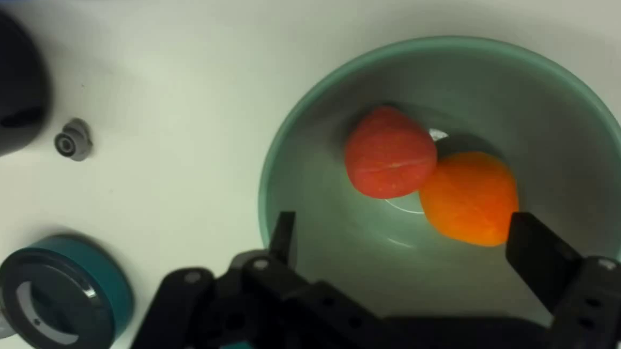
- Looking at this photo, what's the depth of point [561, 288]? Reply in plain English.
- Roughly 121 millimetres.
- Looking at this photo, what's the depth of point [160, 140]? Reply in plain English.
- Roughly 298 millimetres.
- Looking at this photo, what's the depth of point [294, 176]? Reply in plain English.
- Roughly 215 millimetres.
- Looking at this photo, what's the depth of point [412, 221]? Reply in plain English.
- Roughly 268 millimetres.
- Looking at this photo, what's the depth of point [172, 63]? Reply in plain English.
- Roughly 278 millimetres.
- Looking at this photo, what's the depth of point [570, 194]? Reply in plain English.
- Roughly 198 millimetres.
- need distance point [172, 63] to point [467, 53]
Reply in plain English.
- Roughly 199 millimetres in a straight line.
